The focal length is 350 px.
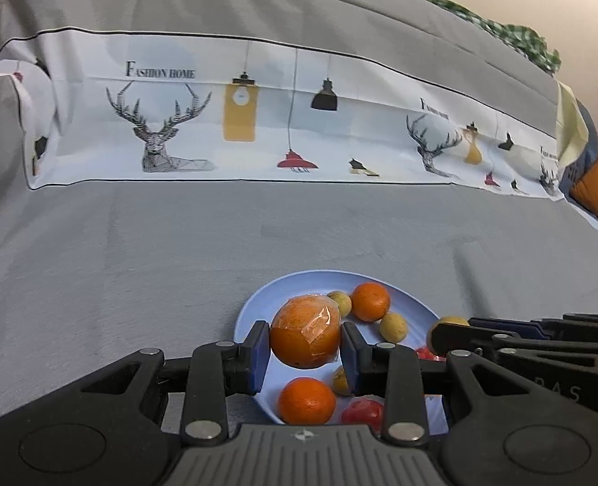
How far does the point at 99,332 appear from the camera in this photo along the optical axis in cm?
24.2

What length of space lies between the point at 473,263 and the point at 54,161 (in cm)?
68.3

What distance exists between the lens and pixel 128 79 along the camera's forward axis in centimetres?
49.7

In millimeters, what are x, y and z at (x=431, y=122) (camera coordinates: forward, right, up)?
(748, 314, 289)

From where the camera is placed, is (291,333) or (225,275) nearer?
(291,333)

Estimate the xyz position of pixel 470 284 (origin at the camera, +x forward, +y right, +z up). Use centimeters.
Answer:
(41.6, 22.6, -5.5)

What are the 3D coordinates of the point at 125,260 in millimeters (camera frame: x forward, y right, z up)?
(325, -179, -17)

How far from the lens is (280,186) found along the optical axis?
546 mm

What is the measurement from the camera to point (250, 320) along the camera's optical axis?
0.275m

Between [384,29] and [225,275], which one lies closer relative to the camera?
[225,275]

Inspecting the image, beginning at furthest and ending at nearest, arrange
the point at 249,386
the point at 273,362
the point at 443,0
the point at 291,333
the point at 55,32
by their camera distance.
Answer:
the point at 443,0 > the point at 55,32 > the point at 273,362 > the point at 291,333 > the point at 249,386

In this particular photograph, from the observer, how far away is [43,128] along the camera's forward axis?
41.4 centimetres

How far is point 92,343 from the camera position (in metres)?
0.231

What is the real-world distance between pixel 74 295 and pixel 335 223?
1.127 ft

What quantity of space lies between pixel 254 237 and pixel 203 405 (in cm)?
35.0

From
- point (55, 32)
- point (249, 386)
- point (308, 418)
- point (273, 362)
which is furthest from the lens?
point (55, 32)

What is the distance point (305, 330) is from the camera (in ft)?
0.461

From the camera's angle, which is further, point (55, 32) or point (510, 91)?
point (510, 91)

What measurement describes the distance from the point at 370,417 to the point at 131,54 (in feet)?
2.057

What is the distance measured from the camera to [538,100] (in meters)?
0.896

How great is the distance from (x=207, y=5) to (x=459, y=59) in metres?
0.624

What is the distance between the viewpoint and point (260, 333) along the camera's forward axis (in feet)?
0.435

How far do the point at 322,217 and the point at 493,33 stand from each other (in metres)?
0.899
